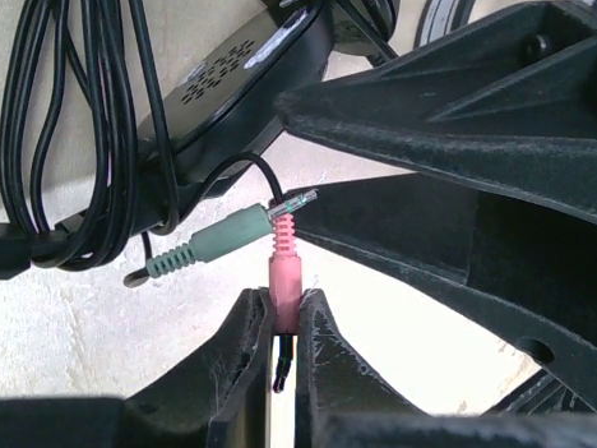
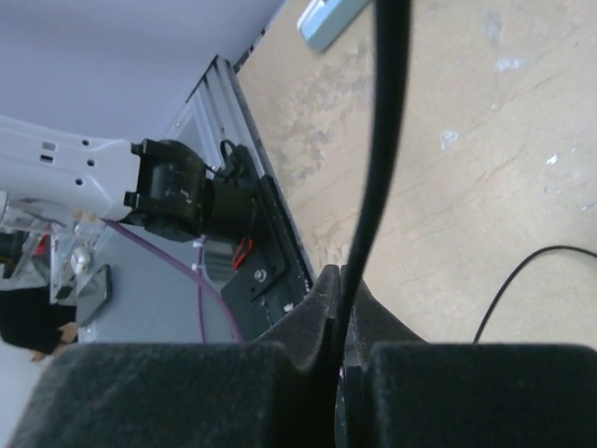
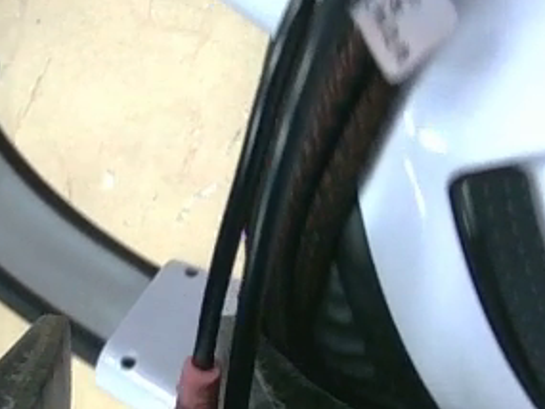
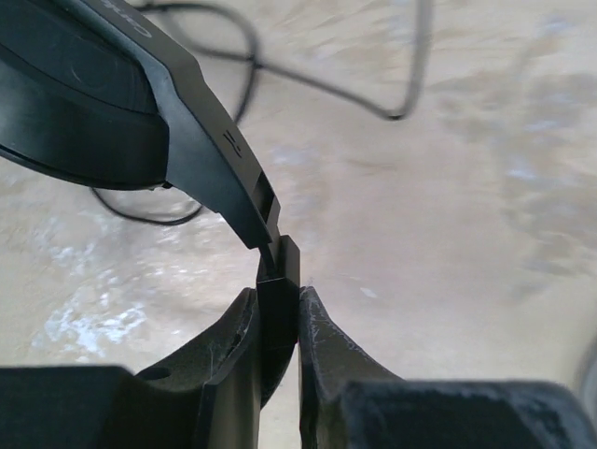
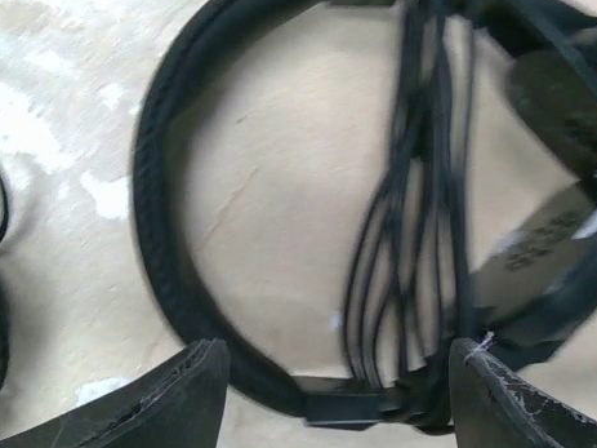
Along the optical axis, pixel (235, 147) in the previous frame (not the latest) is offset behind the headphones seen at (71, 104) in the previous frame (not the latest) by 3.0cm.
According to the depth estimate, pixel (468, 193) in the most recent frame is 22.5cm from the camera.
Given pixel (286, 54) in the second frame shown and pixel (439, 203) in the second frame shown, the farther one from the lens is pixel (286, 54) in the second frame shown.
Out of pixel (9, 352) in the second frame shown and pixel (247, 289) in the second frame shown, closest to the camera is pixel (247, 289) in the second frame shown.
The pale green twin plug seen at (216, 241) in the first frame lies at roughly 13.7cm from the camera.
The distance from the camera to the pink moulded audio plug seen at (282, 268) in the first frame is 13.8cm.
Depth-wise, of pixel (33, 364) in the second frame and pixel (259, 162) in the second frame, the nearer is pixel (259, 162) in the second frame.
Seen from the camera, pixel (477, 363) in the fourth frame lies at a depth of 29.5cm.
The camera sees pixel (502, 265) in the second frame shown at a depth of 26.9cm.
